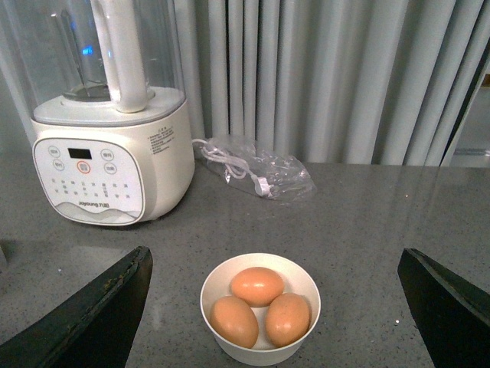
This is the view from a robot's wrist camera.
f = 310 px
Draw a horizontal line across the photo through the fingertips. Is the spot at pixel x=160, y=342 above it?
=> No.
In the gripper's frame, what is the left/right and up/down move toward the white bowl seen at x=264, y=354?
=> Move the gripper 0.008 meters right and 0.184 meters down.
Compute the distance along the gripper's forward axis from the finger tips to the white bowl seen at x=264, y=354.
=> 0.078 meters in the pointing direction.
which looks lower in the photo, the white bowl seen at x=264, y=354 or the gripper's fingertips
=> The white bowl seen at x=264, y=354 is lower in the photo.
